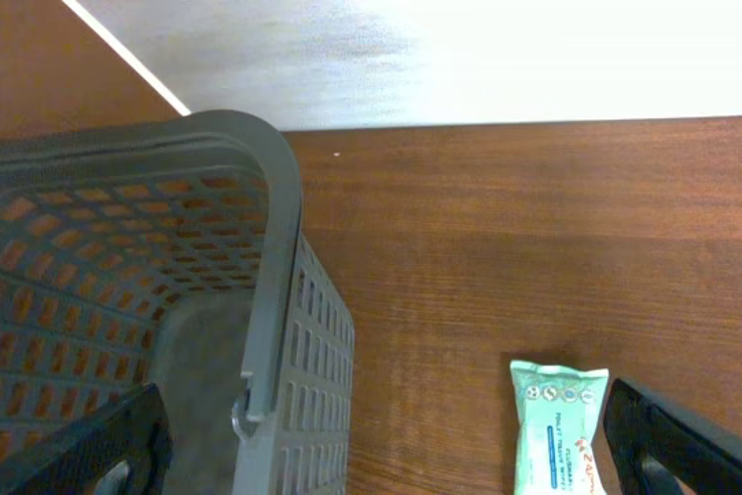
[request] how far forward must the claw go to be level with the green packet located at <559, 392>
[reply] 22.9cm
[request] Where's the green packet located at <559, 392> relative to the claw, left or right?
[reply] right
